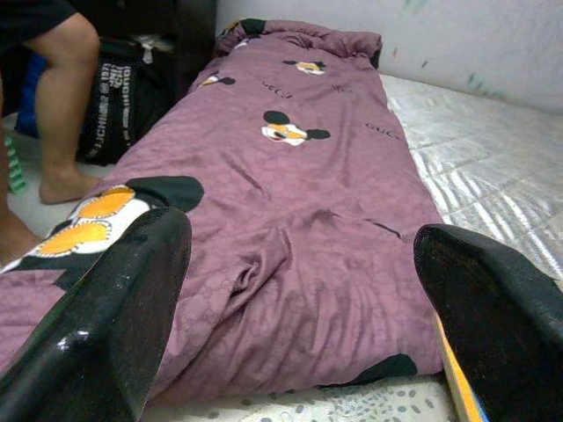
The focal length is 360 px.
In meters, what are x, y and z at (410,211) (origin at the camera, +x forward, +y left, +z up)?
(0.480, -0.172, -0.001)

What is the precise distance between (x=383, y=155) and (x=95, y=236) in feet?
1.58

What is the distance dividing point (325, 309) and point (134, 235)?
0.769 ft

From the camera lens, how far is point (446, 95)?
4.047 ft

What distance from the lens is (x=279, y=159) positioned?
1.848ft

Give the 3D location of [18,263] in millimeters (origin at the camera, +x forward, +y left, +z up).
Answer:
(314, 235, -47)

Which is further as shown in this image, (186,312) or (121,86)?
(121,86)

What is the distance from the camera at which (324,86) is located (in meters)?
0.92

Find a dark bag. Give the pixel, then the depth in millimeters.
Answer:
[132, 97], 1062 millimeters

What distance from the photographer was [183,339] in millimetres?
228

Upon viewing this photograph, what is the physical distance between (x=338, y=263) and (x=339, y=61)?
3.263 ft

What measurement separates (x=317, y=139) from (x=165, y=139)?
266mm

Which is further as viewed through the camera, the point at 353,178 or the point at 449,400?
the point at 353,178

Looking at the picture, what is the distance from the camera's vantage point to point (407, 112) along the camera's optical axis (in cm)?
98.2

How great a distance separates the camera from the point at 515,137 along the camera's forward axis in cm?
98.1

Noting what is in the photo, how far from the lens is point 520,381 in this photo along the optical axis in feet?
0.20

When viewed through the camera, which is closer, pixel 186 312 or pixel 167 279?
pixel 167 279

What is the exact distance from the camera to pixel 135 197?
0.42m
